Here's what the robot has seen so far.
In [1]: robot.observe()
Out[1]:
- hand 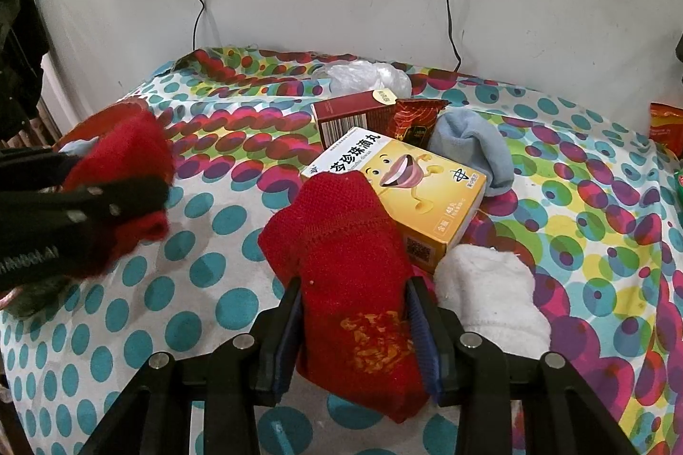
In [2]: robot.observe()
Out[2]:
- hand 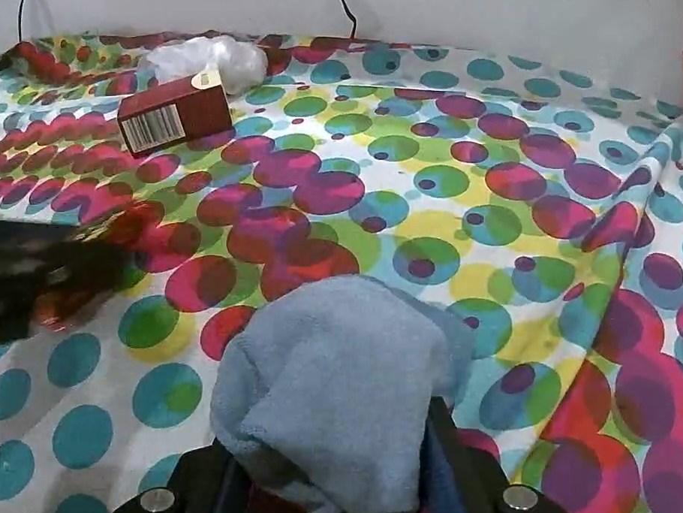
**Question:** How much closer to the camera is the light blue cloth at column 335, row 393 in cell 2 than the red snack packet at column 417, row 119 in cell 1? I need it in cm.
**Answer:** 5.4

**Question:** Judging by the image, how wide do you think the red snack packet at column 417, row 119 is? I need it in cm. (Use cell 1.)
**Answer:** 2.3

